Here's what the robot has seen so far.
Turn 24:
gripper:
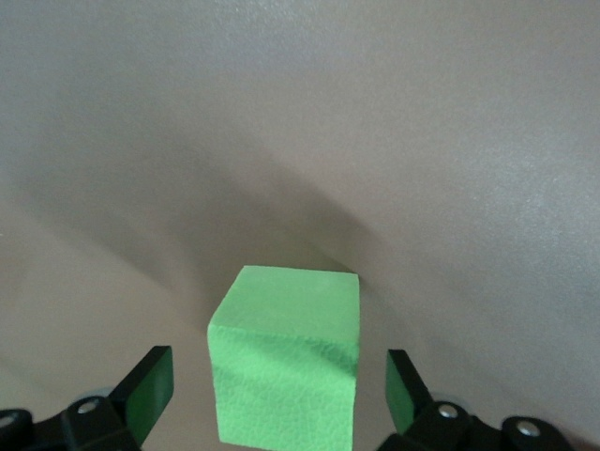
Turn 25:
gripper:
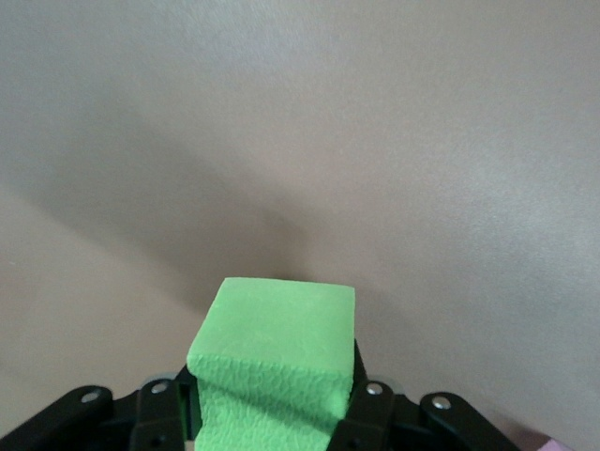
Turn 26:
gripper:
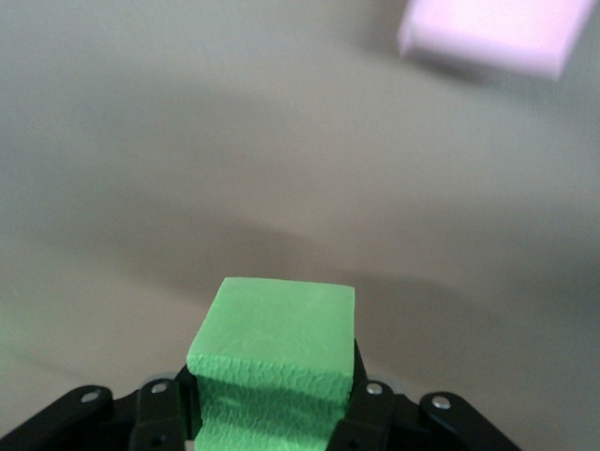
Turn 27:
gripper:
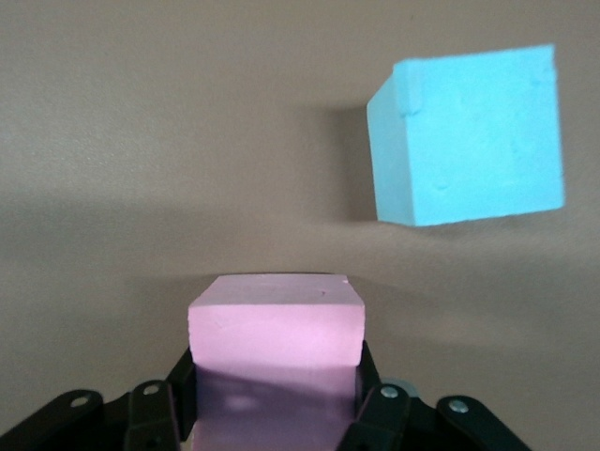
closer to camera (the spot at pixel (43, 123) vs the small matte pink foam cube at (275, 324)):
The small matte pink foam cube at (275, 324).
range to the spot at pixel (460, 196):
13.5 cm.
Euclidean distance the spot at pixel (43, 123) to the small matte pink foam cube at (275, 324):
16.4 cm.
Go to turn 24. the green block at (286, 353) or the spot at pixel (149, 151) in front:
The green block at (286, 353).
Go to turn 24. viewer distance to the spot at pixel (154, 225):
19.5 cm.
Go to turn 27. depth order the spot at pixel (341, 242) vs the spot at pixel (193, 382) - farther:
The spot at pixel (341, 242).
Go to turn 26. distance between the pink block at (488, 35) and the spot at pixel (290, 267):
17.7 cm.
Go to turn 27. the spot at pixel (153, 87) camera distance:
18.6 cm.
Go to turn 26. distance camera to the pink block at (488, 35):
14.8 cm.
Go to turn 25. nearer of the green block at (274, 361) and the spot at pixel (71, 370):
The green block at (274, 361).
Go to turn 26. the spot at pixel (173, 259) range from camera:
27.2 cm.
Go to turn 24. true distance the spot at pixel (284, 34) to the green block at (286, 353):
13.1 cm.
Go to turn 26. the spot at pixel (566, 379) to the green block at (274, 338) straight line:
25.0 cm.
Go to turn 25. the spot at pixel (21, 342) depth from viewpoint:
25.2 cm.
